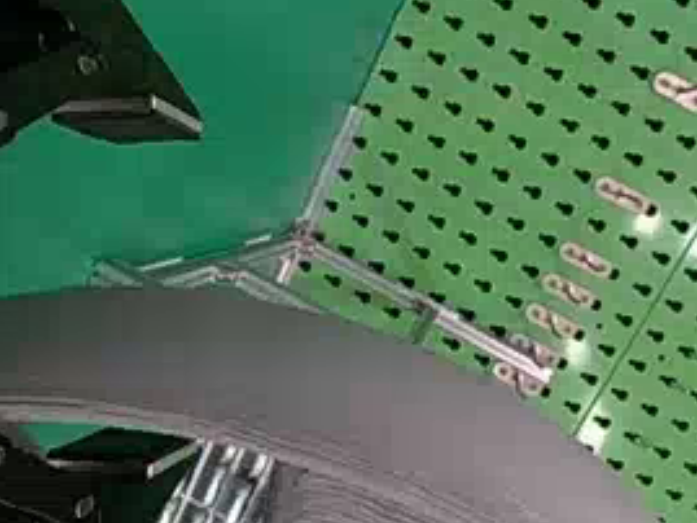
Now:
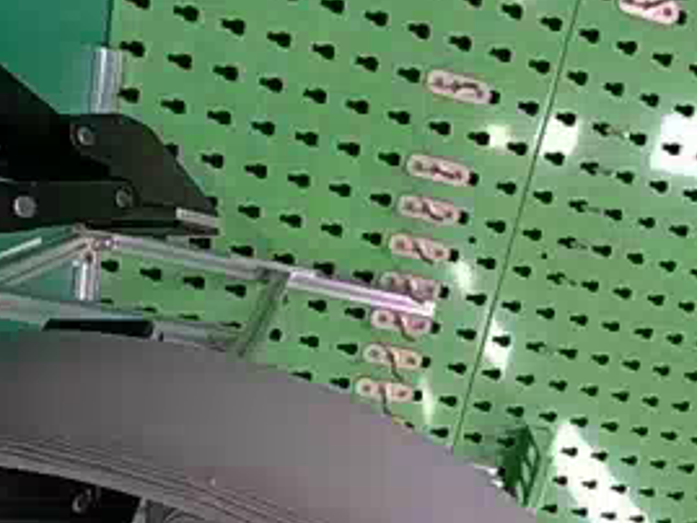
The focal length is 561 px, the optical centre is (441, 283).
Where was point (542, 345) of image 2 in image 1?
[639, 437]
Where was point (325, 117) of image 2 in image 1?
[502, 194]
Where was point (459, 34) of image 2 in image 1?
[634, 152]
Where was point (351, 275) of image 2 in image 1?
[487, 327]
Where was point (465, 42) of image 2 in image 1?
[637, 160]
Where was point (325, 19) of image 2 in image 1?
[526, 117]
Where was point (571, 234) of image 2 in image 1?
[692, 345]
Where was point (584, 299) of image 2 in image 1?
[689, 406]
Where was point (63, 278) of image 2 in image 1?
[269, 265]
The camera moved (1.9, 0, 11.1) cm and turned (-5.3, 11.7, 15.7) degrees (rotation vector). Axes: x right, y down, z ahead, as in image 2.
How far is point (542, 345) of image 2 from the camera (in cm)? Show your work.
Match in image 1: (639, 437)
Lens distortion: small
Without the rotation = (639, 437) rotated by (5.3, -11.7, -15.7) degrees = (541, 336)
Shift in y = 336 − 345 = -9 px, too small to triangulate
Depth ≈ 77.8 cm
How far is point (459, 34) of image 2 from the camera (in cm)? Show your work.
Match in image 1: (634, 152)
Lens distortion: small
Without the rotation = (634, 152) rotated by (5.3, -11.7, -15.7) degrees = (469, 71)
Shift in y = 71 − 34 = 37 px
Pixels from centre = 71 − 283 = -212 px
Depth = (focal length × move down − pixels from centre × move ahead) / shift = (561 × 0 − (-212) × 11.1) / 37 = (0 − (-2353.2)) / 37 = 2353.2 / 37 = 63.6 cm
